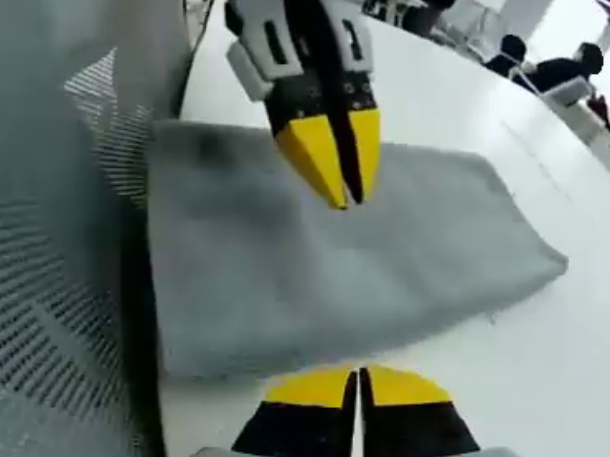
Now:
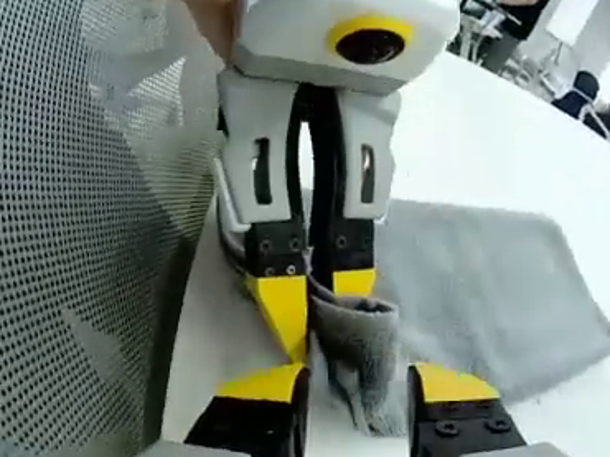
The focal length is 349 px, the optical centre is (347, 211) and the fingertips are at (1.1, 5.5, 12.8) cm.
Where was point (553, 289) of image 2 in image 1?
[489, 219]
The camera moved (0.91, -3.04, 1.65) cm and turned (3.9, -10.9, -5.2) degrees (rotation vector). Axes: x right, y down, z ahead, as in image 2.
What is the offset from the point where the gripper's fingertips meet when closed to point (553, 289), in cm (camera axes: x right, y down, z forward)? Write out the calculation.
In image 1: (489, 219)
Lens distortion: too large to triangulate
Depth by eye ≈ 30.1 cm
Right of the camera ≈ 20.6 cm
Down from the camera ≈ 7.9 cm
Offset = (right, down, depth) - fingertips = (20.6, 7.9, 30.1) - (1.1, 5.5, 12.8) = (19.5, 2.4, 17.3) cm
Would the fingertips close on that exact spot? no
